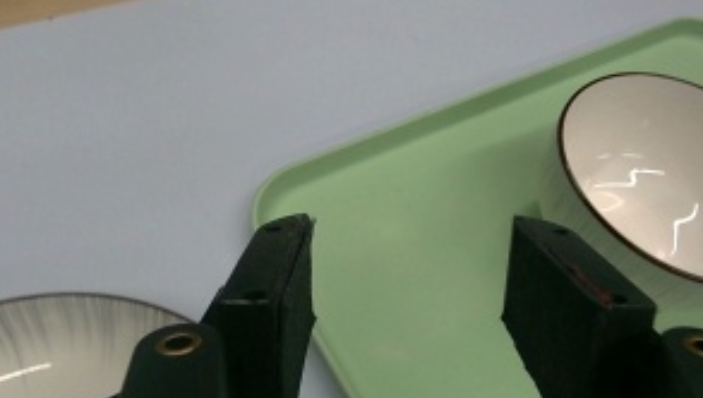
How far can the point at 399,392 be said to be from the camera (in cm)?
28.8

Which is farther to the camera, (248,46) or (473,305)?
(248,46)

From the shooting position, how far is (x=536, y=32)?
479 mm

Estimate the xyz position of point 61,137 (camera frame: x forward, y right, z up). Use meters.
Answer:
(0.315, -0.173, 0.036)

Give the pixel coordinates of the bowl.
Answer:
(687, 193)

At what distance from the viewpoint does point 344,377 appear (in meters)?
0.279

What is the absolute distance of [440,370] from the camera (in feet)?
0.983

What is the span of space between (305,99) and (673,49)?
0.350 meters

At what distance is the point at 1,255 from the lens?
0.795 feet

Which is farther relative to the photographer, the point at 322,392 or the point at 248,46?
the point at 248,46

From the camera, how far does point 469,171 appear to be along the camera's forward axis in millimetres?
379

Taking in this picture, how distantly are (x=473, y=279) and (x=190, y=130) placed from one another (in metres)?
0.219

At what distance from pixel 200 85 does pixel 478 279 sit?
0.250m

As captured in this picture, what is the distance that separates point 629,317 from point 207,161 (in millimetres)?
322

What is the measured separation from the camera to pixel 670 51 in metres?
0.486

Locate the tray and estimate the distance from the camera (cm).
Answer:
[416, 257], 33.7 cm

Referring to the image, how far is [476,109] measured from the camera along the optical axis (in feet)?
1.334

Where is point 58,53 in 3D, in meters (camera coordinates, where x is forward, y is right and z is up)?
(0.367, -0.201, 0.099)
